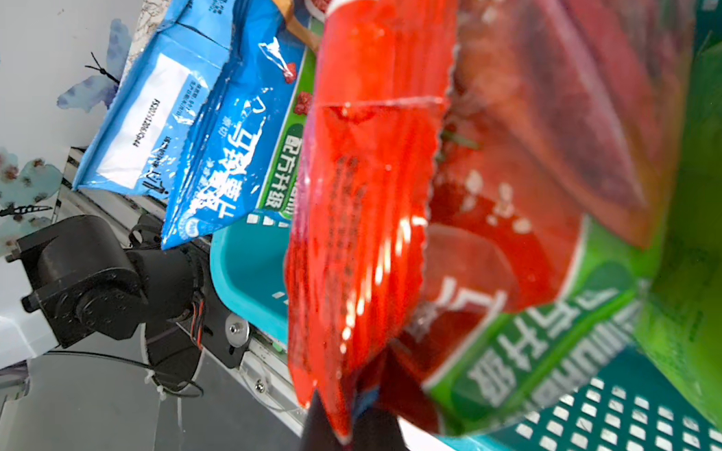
Which is more close to camera, point (219, 197) or point (380, 304)?
a. point (219, 197) b. point (380, 304)
b. point (380, 304)

How much distance separates the camera from point (75, 275)?
a. 13.3 inches b. 19.1 inches
a. 13.3 inches

How much distance separates the camera from point (53, 96)?
a. 33.1 inches b. 71.0 inches c. 48.5 inches d. 22.6 inches
d. 22.6 inches

Which of point (262, 339) or point (539, 289) is the shorter distance from the camera?
a. point (539, 289) b. point (262, 339)
a. point (539, 289)

Camera distance of point (205, 26)?
a. 5.1 inches b. 8.5 inches
b. 8.5 inches

